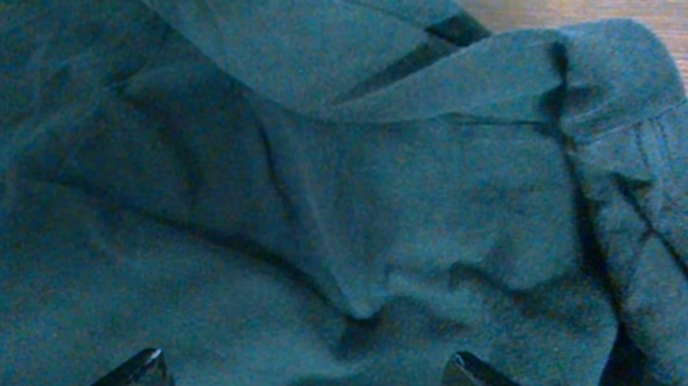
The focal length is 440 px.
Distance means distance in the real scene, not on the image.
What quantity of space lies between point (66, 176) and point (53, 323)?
0.060 metres

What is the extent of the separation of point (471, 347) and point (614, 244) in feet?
0.188

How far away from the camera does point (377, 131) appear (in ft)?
0.572

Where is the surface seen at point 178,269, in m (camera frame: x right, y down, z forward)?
(-0.065, 0.030, 0.167)

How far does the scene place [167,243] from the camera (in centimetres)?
16.9

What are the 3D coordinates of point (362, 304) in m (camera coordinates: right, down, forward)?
(0.006, 0.040, 0.159)

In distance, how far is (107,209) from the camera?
0.567ft

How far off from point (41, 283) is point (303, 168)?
11.7cm

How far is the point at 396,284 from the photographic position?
0.528 feet

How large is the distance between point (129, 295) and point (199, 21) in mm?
112

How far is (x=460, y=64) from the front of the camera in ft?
0.490

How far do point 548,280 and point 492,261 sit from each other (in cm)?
1.9

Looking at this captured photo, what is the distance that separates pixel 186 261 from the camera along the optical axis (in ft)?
0.548

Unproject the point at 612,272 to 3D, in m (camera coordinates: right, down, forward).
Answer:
(0.087, 0.026, 0.151)

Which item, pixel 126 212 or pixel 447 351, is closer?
pixel 447 351

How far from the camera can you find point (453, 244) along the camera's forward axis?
16.4 cm

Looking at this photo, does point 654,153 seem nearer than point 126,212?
Yes

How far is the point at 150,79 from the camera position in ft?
0.598

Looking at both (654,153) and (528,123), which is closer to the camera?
(654,153)

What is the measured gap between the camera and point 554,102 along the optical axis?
158 millimetres

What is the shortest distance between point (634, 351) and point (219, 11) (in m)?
0.186
